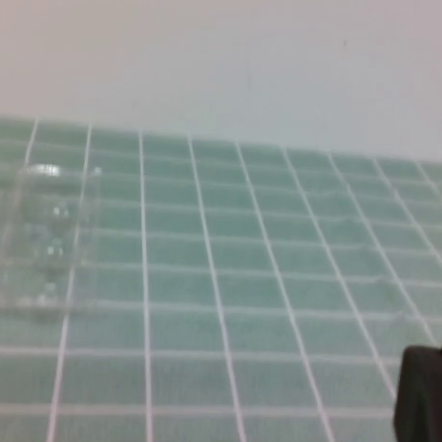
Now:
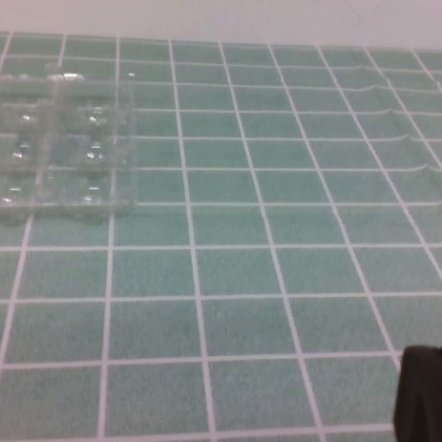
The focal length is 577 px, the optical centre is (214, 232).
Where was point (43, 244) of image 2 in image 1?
out of view
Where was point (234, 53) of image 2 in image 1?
[202, 150]
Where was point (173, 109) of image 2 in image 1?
[138, 204]
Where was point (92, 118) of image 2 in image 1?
[55, 211]
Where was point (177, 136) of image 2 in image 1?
[140, 233]
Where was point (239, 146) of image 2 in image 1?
[201, 246]
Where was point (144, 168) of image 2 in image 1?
[104, 265]
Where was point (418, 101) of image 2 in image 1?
[376, 209]
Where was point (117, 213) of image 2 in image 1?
[73, 313]
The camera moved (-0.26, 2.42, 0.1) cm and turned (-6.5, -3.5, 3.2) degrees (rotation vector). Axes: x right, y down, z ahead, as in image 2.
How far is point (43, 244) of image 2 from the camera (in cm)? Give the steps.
Same point in image 1: out of view, so can't triangulate
Depth ~ 33.0 cm
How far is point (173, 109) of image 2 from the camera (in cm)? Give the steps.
Same point in image 1: (138, 204)
Lens distortion: small
With the camera's turn undone = (138, 204) rotated by (6.5, 3.5, -3.2) degrees = (170, 141)
Disparity in y = 141 - 109 = 32 px
Pixels from centre = 141 - 232 = -91 px
Depth = (focal length * move down - pixels from centre * move ahead) / disparity = (577 * 2.42 - (-91) * 0.1) / 32 = (1396.34 - (-9.1)) / 32 = 1405.44 / 32 = 43.9 cm
